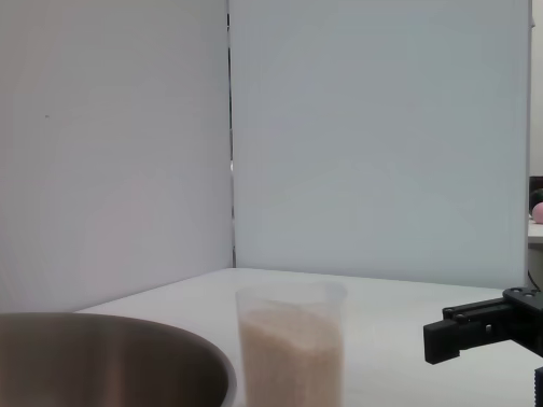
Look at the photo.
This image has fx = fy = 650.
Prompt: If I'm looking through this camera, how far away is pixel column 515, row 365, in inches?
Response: 19.2 inches

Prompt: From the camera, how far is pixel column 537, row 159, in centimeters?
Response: 236.0 centimeters

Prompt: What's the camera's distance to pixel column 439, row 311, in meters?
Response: 0.656 meters

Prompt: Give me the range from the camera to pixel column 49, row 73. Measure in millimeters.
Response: 660 millimeters

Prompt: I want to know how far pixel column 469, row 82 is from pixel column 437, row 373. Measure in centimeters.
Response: 40.5 centimeters

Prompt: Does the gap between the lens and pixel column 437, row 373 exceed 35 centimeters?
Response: yes

